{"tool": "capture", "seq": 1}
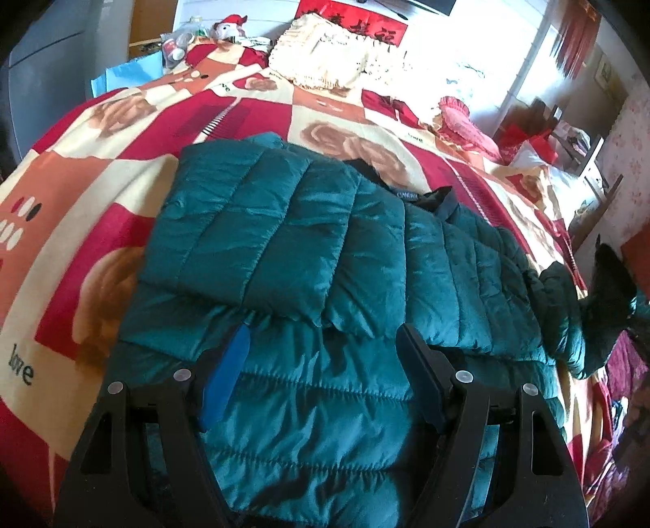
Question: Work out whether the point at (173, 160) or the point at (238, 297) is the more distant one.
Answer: the point at (173, 160)

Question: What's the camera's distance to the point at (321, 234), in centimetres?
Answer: 17.2 cm

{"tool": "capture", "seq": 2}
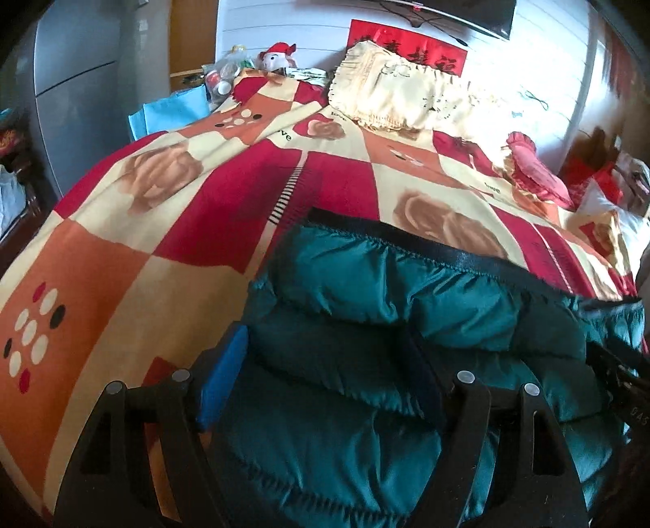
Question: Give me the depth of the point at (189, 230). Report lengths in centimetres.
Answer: 26.5 cm

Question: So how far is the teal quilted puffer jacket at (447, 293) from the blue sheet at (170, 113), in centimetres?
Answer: 89.3 cm

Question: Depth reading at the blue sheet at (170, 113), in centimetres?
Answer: 59.3 cm

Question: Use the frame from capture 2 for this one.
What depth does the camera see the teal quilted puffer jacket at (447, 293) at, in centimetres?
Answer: 9.8 cm

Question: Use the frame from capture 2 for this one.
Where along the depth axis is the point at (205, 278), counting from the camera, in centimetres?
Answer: 22.2 cm

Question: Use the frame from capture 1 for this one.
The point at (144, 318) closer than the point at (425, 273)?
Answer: yes

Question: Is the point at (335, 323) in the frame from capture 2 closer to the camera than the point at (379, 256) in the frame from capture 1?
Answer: yes

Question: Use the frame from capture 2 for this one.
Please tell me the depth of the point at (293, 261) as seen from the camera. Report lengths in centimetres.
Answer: 11.1 cm

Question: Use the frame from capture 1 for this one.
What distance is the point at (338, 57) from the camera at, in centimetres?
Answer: 71.3 cm

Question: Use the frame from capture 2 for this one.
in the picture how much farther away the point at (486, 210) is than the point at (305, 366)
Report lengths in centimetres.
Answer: 28.6 cm

